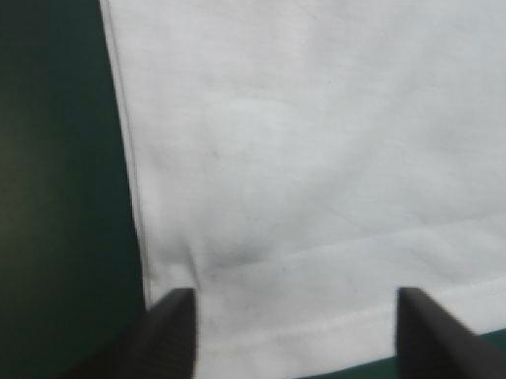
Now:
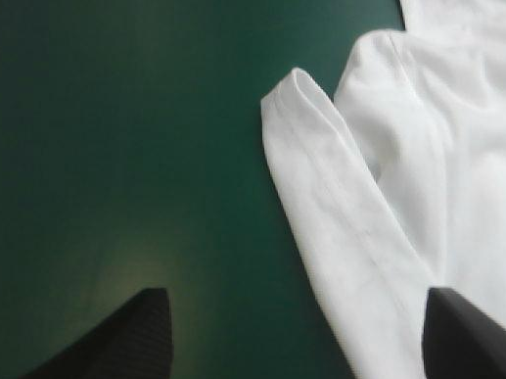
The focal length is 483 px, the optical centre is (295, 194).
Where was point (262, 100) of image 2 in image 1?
out of view
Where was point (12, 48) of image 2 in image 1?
out of view
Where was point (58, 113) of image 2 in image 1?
out of view
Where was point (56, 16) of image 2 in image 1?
out of view
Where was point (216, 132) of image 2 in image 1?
out of view
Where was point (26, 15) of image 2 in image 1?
out of view
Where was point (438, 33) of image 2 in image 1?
out of view
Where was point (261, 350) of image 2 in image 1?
out of view
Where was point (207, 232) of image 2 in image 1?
out of view
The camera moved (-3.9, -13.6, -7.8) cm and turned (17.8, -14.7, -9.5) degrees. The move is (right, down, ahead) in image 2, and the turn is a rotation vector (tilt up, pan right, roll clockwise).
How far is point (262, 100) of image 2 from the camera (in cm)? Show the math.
Match in image 1: out of view, so can't triangulate
Estimated depth ≈ 28.1 cm
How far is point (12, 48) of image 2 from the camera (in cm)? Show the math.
Match in image 1: out of view, so can't triangulate
Estimated depth ≈ 30.4 cm
